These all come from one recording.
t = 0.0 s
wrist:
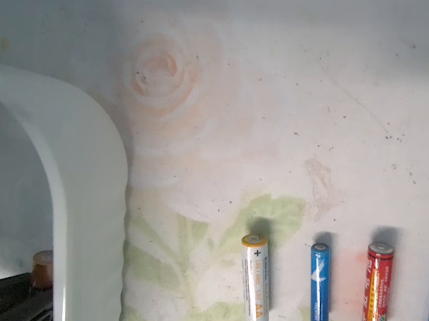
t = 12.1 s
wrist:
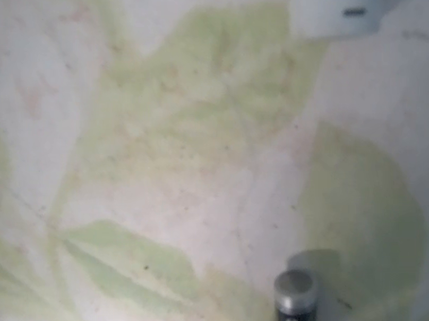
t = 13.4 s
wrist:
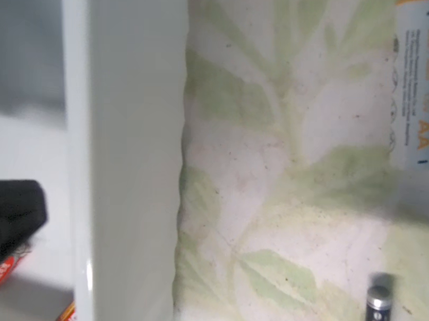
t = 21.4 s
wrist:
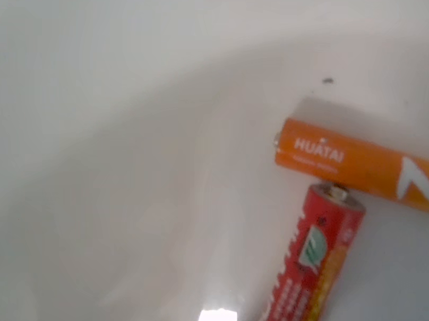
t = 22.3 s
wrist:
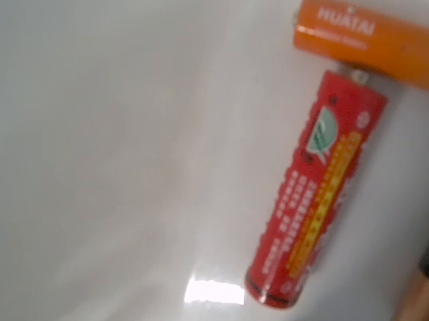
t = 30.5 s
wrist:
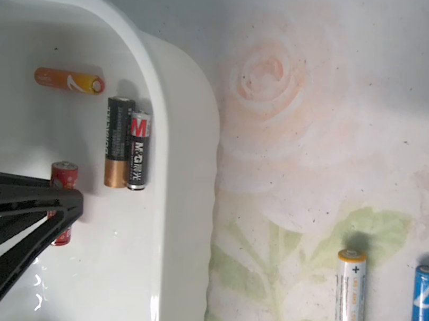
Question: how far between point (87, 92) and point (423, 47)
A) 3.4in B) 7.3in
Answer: B

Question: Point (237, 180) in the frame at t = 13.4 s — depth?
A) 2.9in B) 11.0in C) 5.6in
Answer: C

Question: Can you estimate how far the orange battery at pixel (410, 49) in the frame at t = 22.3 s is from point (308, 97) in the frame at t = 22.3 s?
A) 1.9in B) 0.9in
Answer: B

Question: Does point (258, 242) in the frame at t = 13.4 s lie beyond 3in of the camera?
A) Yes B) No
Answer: A

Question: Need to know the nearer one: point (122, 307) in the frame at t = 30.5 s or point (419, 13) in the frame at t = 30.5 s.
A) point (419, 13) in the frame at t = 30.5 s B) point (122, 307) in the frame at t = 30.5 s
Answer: A

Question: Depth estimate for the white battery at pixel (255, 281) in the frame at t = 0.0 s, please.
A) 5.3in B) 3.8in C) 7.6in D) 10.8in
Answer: C

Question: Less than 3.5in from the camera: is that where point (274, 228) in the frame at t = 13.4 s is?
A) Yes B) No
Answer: B

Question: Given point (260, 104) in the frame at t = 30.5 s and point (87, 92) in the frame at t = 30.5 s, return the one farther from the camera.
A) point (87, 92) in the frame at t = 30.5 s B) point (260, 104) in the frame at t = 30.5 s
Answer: A

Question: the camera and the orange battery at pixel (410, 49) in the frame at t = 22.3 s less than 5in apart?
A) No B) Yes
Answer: B

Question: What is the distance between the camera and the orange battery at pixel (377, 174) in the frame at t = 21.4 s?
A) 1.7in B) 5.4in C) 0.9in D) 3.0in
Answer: D

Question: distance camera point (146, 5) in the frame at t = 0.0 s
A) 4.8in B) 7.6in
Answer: B

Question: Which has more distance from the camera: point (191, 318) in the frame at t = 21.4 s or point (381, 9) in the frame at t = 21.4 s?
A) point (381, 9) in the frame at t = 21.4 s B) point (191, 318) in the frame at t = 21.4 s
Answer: B

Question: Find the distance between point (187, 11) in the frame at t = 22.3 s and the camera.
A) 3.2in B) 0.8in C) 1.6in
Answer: A

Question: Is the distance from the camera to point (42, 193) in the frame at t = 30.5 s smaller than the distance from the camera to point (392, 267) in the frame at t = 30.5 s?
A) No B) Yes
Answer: A

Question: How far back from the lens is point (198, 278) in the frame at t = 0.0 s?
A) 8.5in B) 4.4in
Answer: A

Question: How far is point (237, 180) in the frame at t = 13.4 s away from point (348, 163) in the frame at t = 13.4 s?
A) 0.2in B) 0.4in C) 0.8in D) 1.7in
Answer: D

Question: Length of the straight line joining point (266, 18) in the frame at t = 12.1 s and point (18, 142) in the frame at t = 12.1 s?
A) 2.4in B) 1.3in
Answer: A

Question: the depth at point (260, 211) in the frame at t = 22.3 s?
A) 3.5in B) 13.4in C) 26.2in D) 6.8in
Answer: A

